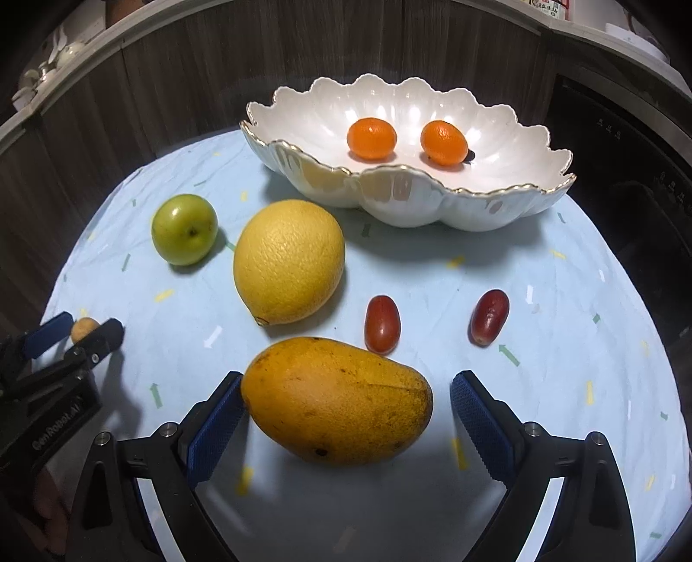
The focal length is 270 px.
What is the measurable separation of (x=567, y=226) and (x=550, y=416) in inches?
7.13

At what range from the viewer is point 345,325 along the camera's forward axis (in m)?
0.138

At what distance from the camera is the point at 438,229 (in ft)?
0.585

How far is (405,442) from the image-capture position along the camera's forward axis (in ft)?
0.278

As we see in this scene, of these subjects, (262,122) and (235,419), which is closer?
(235,419)

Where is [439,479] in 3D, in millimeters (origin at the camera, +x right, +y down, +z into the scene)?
(39, 78, 92)

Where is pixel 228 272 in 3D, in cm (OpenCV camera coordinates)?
(-7.8, -1.7, 15.8)

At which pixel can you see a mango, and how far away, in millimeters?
(337,400), 84 millimeters

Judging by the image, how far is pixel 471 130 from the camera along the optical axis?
24.5 cm

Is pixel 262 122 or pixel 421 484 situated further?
pixel 262 122

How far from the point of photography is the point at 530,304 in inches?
5.59

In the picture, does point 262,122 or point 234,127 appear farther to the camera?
point 234,127

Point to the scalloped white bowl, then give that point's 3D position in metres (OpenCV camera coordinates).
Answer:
(411, 190), at (0.027, -0.048, 0.110)

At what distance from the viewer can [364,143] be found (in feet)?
0.670

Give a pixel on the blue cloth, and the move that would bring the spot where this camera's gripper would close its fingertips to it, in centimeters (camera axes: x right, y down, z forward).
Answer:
[562, 324], offset (13.6, -1.9, 0.2)

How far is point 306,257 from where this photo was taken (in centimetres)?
10.9

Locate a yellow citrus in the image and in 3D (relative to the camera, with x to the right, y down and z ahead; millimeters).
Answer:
(289, 262), at (-25, -15, 107)

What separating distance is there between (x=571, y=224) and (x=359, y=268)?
213 millimetres

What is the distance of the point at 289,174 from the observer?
0.139m

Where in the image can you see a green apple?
(184,229)

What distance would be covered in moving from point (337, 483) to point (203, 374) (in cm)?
8.5
